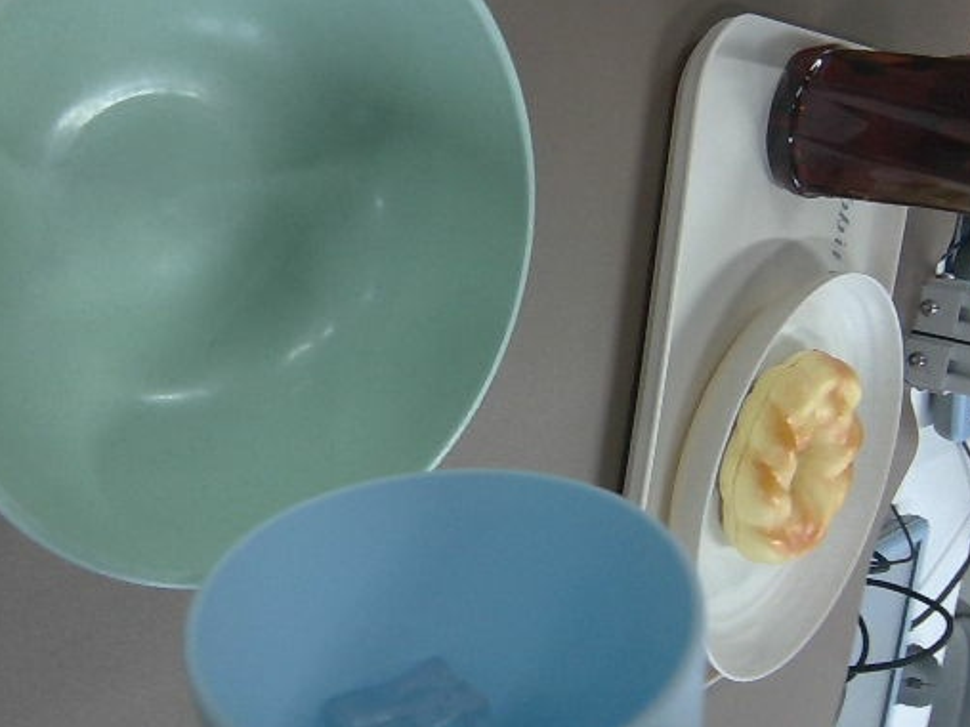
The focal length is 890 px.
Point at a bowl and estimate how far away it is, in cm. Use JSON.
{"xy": [218, 191], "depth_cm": 21.3}
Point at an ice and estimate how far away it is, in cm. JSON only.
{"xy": [421, 706], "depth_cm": 15.4}
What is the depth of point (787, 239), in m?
0.413
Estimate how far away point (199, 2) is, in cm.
19.1
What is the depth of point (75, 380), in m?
0.196
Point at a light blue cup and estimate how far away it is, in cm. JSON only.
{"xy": [552, 596], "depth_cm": 15.7}
